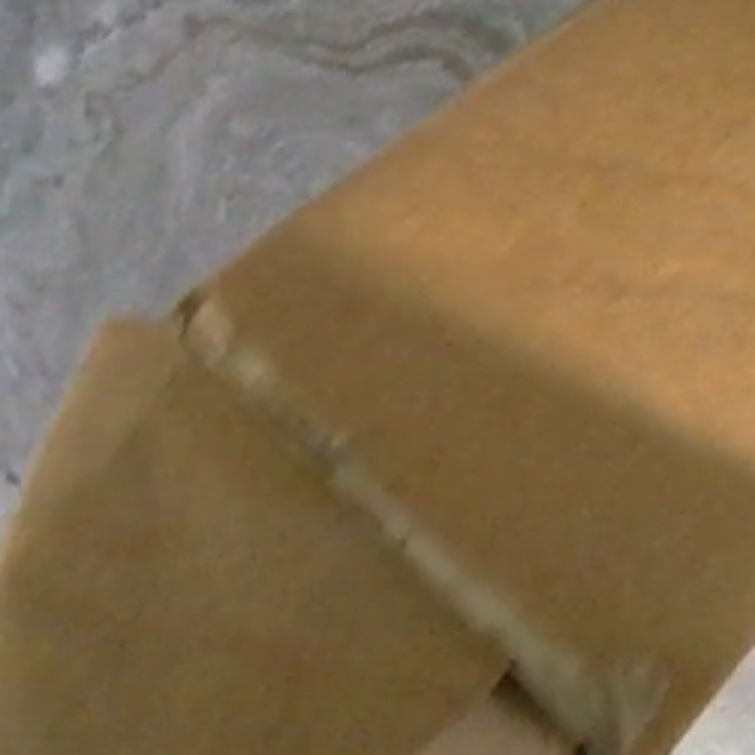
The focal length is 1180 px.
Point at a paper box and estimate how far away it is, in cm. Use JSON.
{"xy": [395, 545], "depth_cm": 8.8}
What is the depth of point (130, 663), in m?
0.083
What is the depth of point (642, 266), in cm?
10.4
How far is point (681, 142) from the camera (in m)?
0.112
